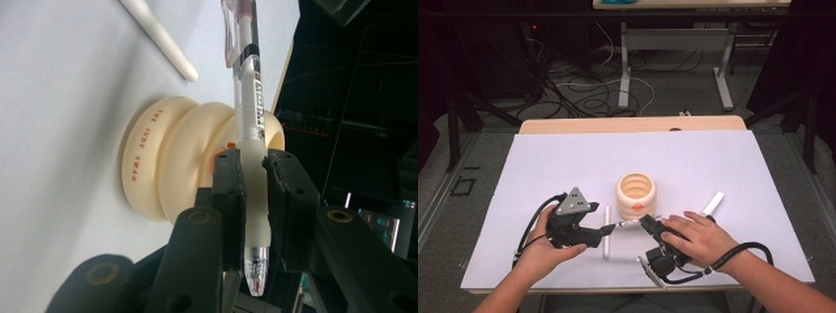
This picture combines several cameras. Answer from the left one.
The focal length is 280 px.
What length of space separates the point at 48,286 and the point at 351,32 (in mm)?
2498

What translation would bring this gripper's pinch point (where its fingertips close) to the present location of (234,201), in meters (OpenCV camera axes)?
(-0.009, 0.004, -0.036)

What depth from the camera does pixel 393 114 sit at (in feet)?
6.957

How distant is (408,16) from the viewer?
1.944m

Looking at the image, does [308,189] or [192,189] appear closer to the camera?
[308,189]

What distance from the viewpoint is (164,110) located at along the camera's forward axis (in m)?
0.204

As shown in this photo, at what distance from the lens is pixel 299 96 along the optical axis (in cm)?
220.4

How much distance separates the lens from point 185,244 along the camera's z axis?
62 mm

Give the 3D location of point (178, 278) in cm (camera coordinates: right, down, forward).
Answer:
(-0.6, 2.3, 5.3)

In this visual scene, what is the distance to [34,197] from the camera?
15.6 cm

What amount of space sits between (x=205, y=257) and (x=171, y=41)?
0.188 meters

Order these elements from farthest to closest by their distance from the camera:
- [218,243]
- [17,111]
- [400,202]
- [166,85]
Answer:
[400,202] → [166,85] → [17,111] → [218,243]

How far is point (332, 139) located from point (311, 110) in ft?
2.450

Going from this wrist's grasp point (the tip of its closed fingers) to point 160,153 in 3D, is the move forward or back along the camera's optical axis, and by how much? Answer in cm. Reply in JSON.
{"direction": "forward", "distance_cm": 7.6}

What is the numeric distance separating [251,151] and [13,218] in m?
0.129

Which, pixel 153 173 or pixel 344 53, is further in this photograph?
pixel 344 53

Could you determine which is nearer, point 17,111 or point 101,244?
point 17,111

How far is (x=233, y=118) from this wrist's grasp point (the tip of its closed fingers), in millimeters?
87

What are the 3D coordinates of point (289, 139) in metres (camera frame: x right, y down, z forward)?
(0.585, -0.118, 2.021)

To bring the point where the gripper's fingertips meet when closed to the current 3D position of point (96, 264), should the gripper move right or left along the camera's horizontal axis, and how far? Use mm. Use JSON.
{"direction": "left", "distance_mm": 39}

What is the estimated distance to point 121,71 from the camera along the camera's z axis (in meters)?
0.190

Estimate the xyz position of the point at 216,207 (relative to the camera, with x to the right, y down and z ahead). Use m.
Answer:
(0.002, 0.014, 0.077)

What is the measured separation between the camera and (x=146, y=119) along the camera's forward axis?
198mm

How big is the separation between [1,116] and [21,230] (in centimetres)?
6.0

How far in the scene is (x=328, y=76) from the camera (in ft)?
7.019

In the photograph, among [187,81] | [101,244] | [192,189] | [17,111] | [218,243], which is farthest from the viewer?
[187,81]

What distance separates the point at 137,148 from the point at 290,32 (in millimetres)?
446
